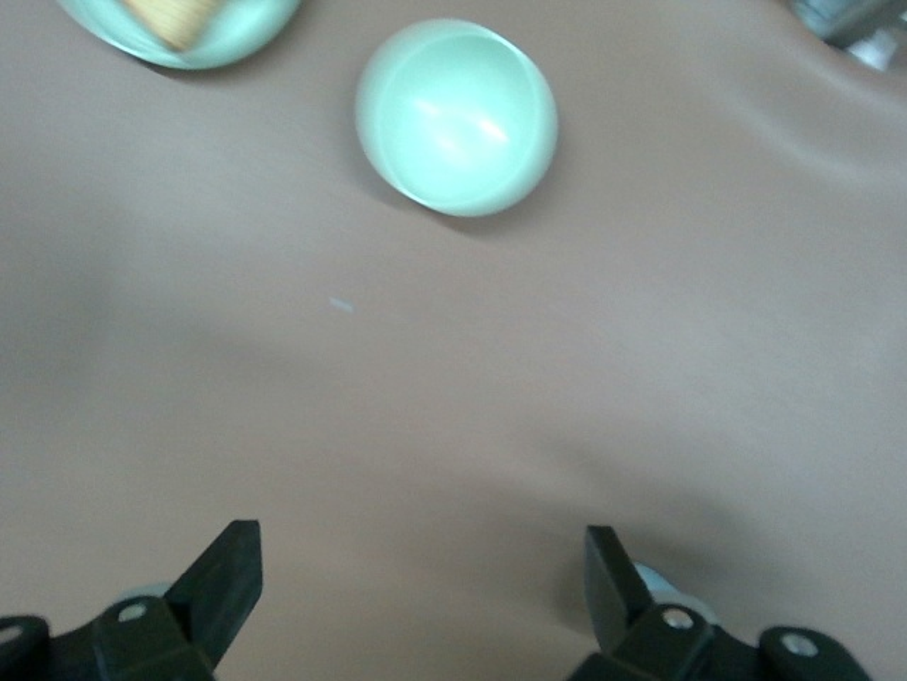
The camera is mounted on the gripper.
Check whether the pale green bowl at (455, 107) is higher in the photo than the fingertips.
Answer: Yes.
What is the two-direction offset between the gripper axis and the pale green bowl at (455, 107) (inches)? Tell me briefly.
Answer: Slide 0.3 in right and 9.2 in up.
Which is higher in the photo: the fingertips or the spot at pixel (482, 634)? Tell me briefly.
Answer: In the photo, the fingertips appear higher than the spot at pixel (482, 634).
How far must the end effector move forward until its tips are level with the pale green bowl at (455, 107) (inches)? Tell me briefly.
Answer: Close to 12.1 in.
